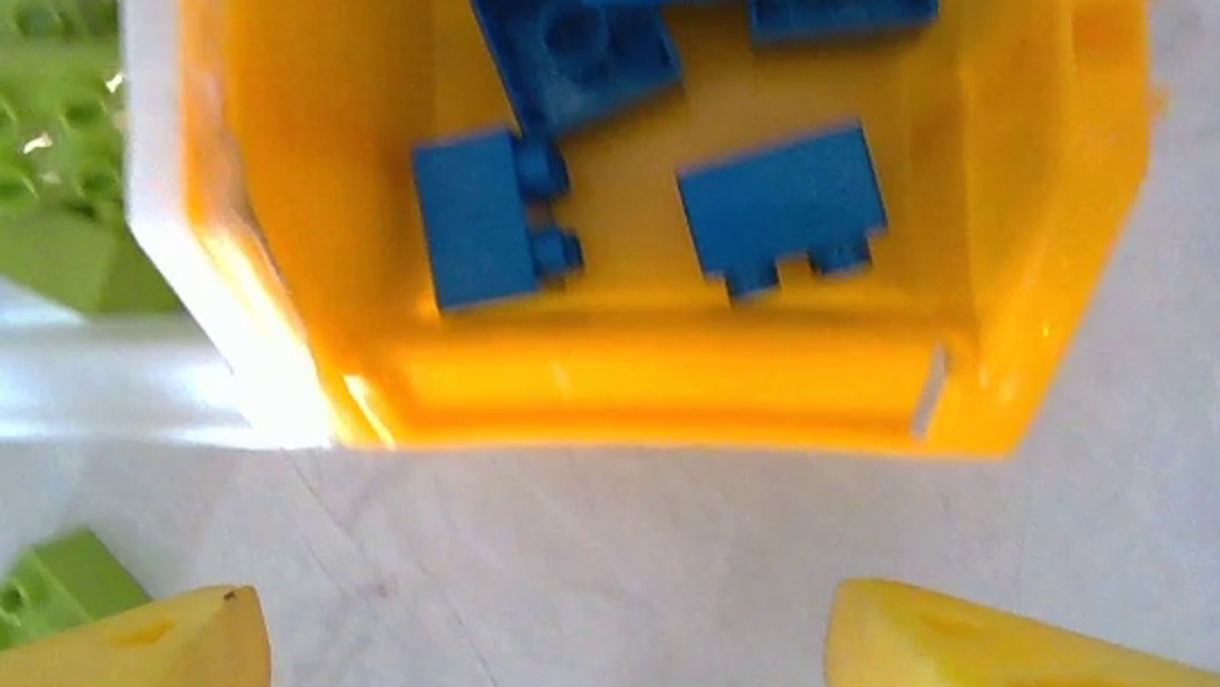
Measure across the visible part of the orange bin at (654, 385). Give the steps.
Real size ≈ 13.0 cm
Opposite edges: (132, 102), (1151, 102)
Size in the image = 1151 - 132 = 1019 px
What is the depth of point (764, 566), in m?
0.18
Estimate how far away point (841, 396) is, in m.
0.14
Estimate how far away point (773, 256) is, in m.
0.15
